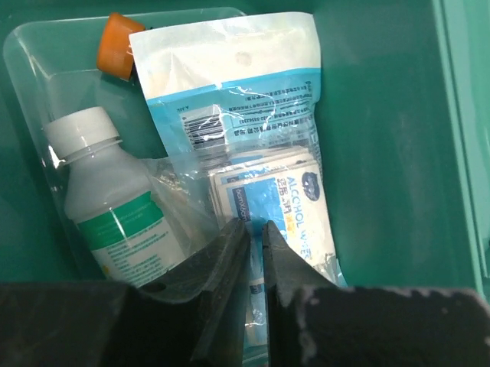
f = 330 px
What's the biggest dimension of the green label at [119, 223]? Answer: Around 33 mm.
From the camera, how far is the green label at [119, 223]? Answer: Around 145 mm.
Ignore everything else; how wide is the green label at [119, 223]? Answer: Around 14 mm.
